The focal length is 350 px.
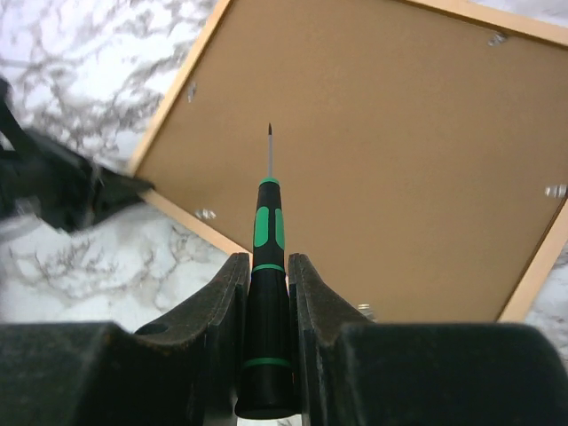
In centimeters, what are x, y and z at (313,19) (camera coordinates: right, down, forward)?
(3.1, -22.5, 39.7)

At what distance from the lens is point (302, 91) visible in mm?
385

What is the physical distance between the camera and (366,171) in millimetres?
352

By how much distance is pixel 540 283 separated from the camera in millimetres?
300

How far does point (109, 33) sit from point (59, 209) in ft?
1.05

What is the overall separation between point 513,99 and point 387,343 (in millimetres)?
374

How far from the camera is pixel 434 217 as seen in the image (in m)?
0.33

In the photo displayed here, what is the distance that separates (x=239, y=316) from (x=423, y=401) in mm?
56

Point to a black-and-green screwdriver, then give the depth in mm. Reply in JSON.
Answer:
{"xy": [268, 231], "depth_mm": 136}

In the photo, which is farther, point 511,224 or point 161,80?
point 161,80

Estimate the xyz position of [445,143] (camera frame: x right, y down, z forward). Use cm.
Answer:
(15.3, -6.9, 33.3)

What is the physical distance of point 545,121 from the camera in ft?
1.03

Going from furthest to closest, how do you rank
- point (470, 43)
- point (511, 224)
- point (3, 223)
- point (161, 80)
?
point (161, 80) → point (470, 43) → point (511, 224) → point (3, 223)

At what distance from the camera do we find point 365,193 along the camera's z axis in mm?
349

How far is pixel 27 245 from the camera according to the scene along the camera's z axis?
48.8 cm

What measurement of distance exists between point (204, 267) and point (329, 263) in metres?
0.15

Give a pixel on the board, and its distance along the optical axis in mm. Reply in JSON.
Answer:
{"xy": [382, 160], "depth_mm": 348}

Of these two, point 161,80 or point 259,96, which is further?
point 161,80

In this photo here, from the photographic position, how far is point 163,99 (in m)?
0.44
